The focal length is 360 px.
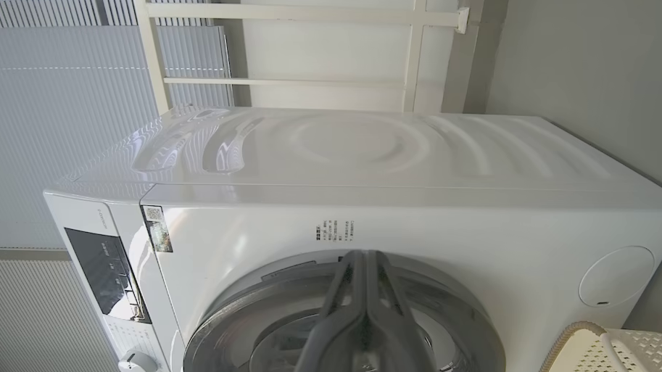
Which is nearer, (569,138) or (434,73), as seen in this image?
(569,138)

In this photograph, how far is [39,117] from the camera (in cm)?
126.8

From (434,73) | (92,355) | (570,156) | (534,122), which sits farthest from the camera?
(92,355)

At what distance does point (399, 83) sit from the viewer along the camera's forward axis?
113.5 cm

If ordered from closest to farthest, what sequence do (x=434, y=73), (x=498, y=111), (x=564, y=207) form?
(x=564, y=207) < (x=498, y=111) < (x=434, y=73)

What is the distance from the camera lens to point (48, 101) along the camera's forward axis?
1.24 meters

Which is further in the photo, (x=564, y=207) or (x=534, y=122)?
(x=534, y=122)

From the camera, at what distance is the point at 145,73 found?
3.902 ft

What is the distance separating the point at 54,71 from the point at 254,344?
4.012 ft

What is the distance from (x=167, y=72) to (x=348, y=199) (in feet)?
3.30

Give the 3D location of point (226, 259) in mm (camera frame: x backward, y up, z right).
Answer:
(-433, -90, -124)

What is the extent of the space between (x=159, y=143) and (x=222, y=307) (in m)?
0.29

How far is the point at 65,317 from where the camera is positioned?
165.2 centimetres

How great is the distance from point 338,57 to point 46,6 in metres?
0.91

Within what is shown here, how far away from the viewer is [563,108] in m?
0.68

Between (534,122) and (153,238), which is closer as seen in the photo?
(153,238)

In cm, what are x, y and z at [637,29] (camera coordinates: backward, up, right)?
(-49.5, 23.8, 46.2)

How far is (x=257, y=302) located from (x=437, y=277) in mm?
212

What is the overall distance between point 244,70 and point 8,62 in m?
0.78

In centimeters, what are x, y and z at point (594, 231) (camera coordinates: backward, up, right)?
(-39.3, -5.4, 31.4)

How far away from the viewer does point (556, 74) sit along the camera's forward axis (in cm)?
70.4

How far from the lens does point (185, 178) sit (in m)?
0.46

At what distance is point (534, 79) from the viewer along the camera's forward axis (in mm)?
789
